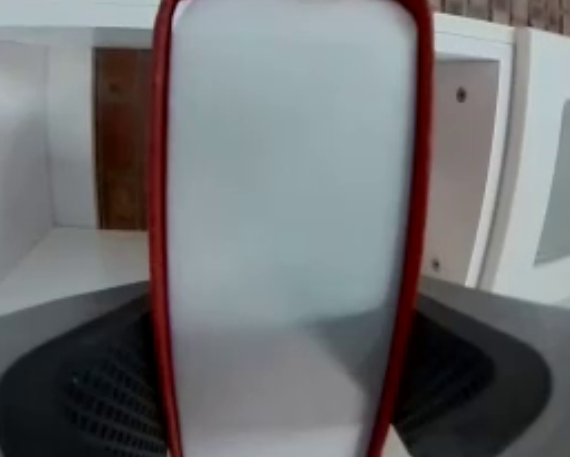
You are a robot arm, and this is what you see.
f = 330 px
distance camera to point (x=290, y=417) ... 10.1 cm
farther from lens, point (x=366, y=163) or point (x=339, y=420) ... point (x=339, y=420)
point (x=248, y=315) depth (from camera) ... 8.8 cm
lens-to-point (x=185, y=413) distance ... 10.1 cm
